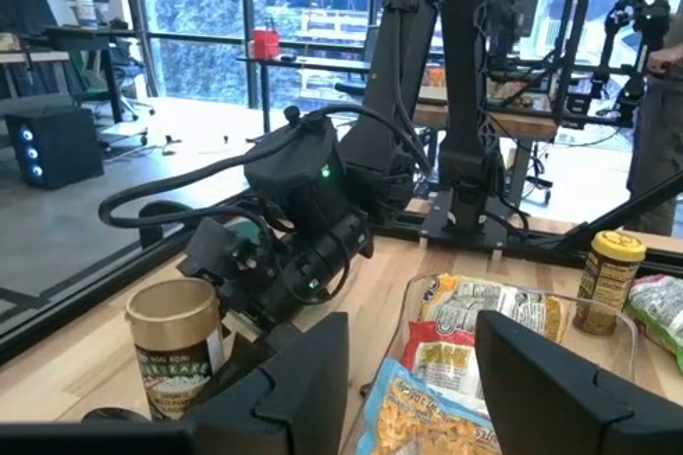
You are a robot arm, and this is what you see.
1. how long is the thing, the cup located at (163,340)
About 83 mm.
2. Estimate the camera's range to the yellow-lidded jar located at (618,252).
About 450 mm.
3. I'm wondering how far the cup located at (163,340) is from the yellow-lidded jar located at (618,252).
About 416 mm.
